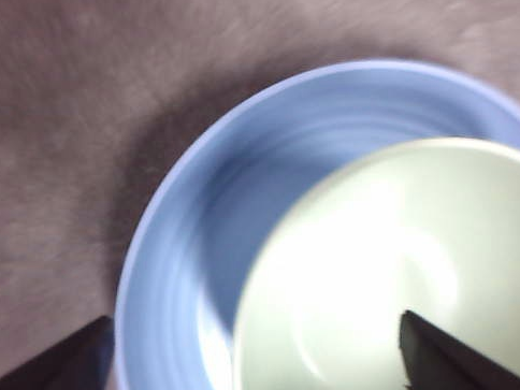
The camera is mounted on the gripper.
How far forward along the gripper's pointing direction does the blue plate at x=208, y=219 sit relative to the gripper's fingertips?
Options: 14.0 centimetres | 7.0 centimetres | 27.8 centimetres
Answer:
7.0 centimetres
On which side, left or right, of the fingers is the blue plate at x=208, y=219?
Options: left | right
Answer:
left
